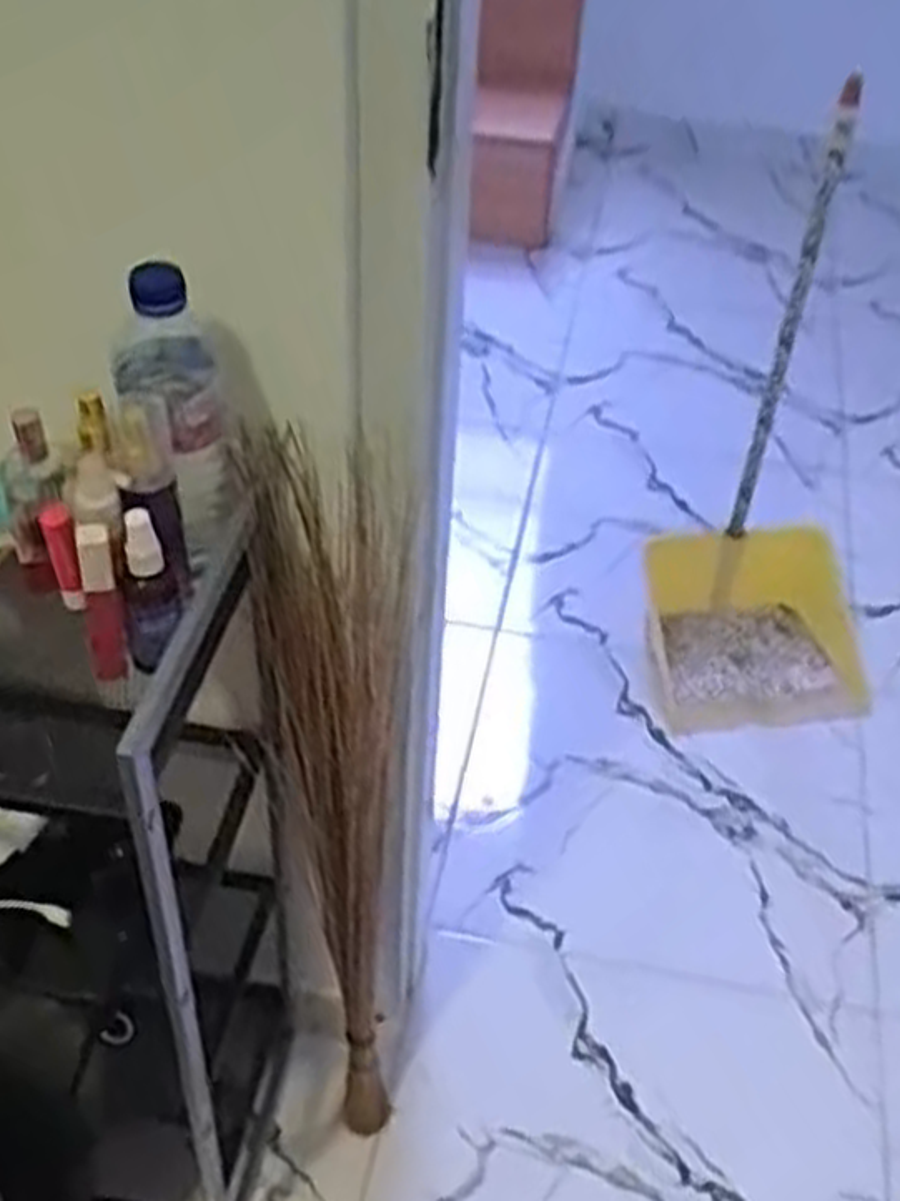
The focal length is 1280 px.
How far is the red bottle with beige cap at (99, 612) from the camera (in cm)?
76.9
